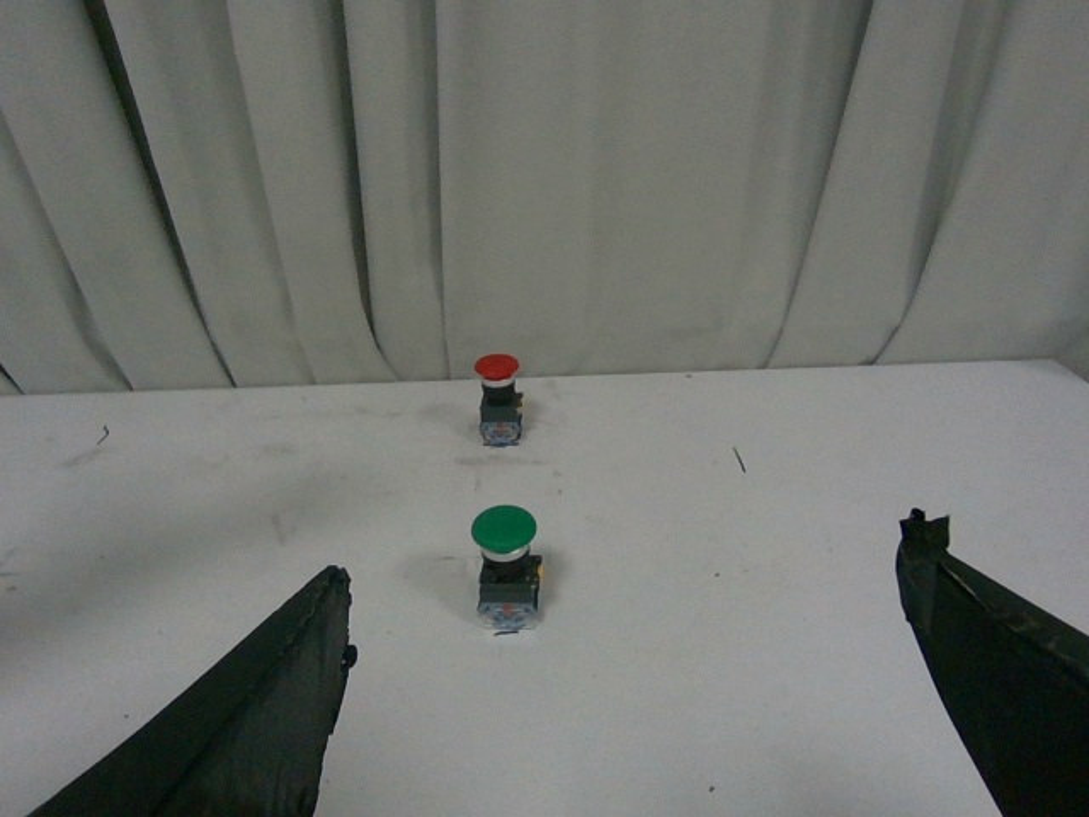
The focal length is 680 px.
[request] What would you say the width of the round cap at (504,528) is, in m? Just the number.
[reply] 0.037
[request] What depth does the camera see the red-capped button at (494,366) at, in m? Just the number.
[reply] 0.584
